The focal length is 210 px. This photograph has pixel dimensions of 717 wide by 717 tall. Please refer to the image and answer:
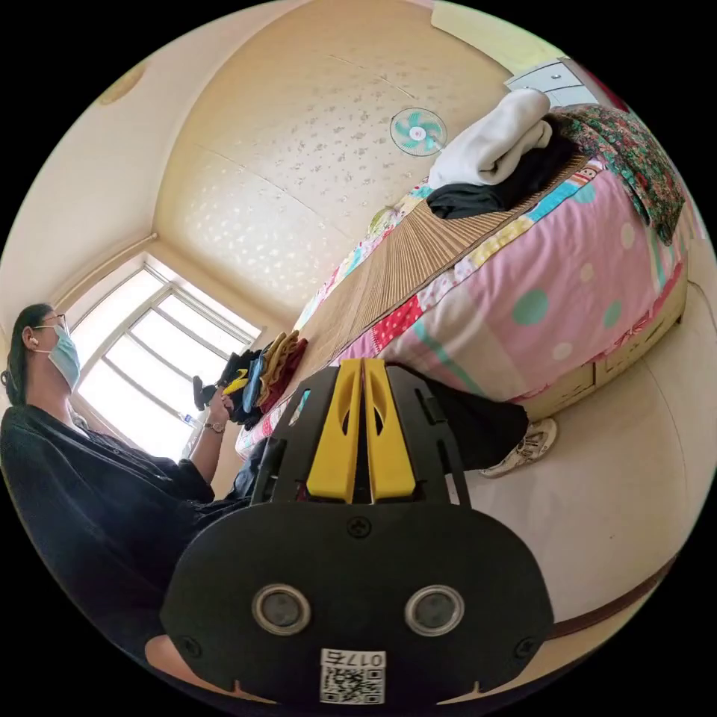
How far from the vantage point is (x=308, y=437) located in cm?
7.3

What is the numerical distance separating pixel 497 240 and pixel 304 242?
194.3 cm

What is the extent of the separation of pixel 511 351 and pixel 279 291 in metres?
2.372

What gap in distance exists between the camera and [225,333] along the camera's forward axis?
217.5 cm

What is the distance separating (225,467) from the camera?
1388 millimetres

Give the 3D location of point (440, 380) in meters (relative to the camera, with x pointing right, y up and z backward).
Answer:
(0.155, -0.030, -0.373)

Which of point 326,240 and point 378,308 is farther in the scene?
point 326,240

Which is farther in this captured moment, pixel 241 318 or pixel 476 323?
pixel 241 318

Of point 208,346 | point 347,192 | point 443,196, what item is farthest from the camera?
point 208,346

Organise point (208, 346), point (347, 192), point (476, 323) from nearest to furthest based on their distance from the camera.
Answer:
point (476, 323)
point (347, 192)
point (208, 346)

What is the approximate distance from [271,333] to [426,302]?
2347mm

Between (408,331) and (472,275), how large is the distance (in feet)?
0.436

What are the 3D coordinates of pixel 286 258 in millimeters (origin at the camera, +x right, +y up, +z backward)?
(-720, 1081, -1896)

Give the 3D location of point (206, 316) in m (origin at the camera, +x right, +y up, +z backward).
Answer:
(-1.805, 0.577, -2.083)

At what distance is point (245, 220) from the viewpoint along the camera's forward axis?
1.626m

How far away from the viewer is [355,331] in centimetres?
48.9

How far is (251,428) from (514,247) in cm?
122.4

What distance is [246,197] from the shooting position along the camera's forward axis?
144.5 cm

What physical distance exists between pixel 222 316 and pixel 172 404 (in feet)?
3.934

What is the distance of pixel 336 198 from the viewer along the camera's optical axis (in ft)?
4.702

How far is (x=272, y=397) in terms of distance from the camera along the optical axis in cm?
82.0

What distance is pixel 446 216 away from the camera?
0.434 meters

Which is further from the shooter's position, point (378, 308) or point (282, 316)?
point (282, 316)
